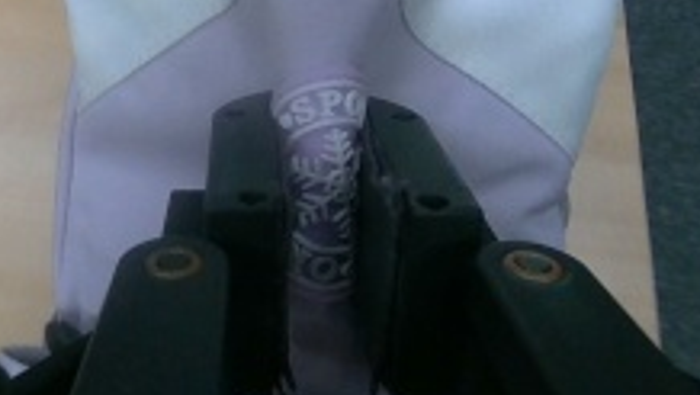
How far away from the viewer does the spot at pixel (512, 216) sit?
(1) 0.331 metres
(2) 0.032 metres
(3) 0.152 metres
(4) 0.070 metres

3

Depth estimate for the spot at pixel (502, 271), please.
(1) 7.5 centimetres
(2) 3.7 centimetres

1

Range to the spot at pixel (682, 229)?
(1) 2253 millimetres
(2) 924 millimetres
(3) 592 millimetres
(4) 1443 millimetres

2

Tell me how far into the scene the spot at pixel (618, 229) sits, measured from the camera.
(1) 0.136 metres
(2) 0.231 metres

2

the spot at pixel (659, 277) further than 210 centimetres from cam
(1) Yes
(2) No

2

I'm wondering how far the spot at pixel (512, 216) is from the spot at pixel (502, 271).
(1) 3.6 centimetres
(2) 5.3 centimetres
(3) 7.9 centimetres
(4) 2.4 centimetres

3

